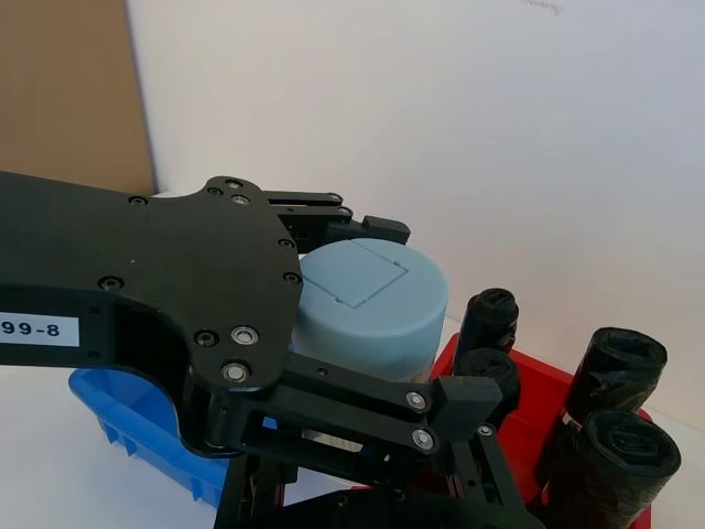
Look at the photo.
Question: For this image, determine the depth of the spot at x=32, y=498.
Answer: 33.1 centimeters

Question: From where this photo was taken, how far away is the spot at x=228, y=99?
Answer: 58.8 centimeters

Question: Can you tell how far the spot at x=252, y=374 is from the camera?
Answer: 8.6 centimeters

